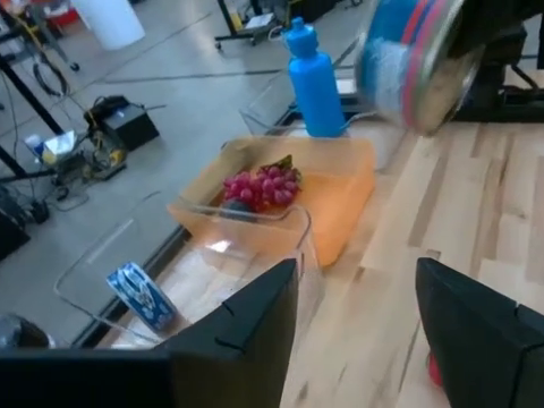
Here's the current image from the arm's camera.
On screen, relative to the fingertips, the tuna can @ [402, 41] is higher.
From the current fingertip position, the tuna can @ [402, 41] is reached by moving 3.2 cm right, 7.3 cm up and 12.5 cm forward.
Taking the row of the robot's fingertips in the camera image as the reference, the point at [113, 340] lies below it.
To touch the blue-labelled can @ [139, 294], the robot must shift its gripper 20.9 cm left, 16.4 cm down and 23.5 cm forward.
